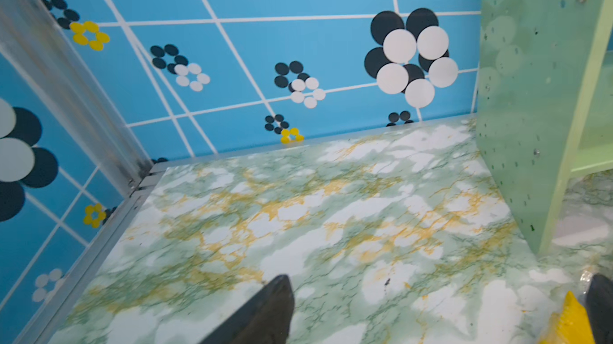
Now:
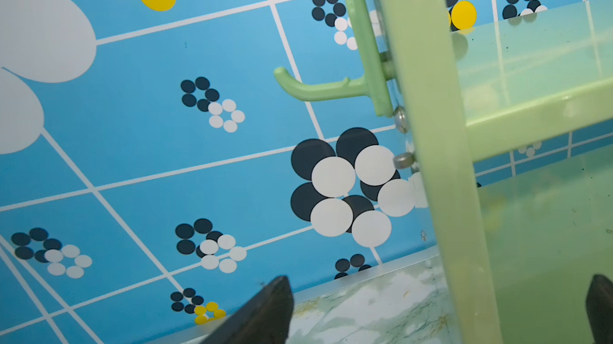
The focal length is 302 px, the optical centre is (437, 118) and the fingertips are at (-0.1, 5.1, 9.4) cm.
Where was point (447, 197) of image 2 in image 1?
[609, 22]
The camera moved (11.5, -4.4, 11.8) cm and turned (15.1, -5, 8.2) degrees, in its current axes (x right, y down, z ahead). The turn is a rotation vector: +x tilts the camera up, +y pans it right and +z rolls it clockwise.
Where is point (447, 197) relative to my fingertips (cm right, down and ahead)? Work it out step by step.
Same point in image 1: (609, 22)
Lens distortion: small
Corrected for the turn = (609, 22) rotated by (-15.1, 5, -8.2) degrees = (624, 77)
Disparity in x = 624 - 447 = 177 px
Pixels from centre = 624 - 437 = 187 px
Depth = (focal length * move right - pixels from centre * move ahead) / disparity = (302 * 11.5 - 187 * 11.8) / 177 = (3473 - 2206.6) / 177 = 1266.4 / 177 = 7.2 cm
Right of the camera = (x - centre x) * depth / focal length = (447 - 437) * 7.2 / 302 = 0.2 cm
Down from the camera = (y - centre y) * depth / focal length = (197 - 118) * 7.2 / 302 = 1.9 cm
From the fingertips = (right, down, depth) - fingertips = (0.2, 1.9, 7.2) - (-0.1, 5.1, 9.4) = (0.3, -3.2, -2.2) cm
Would closing now pinch that exact spot? no
